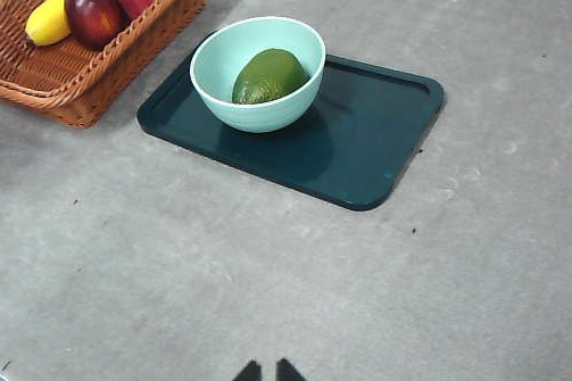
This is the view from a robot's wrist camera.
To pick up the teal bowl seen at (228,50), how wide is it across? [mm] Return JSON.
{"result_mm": 116}
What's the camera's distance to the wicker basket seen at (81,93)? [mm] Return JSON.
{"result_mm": 470}
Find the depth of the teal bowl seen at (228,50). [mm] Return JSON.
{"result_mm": 486}
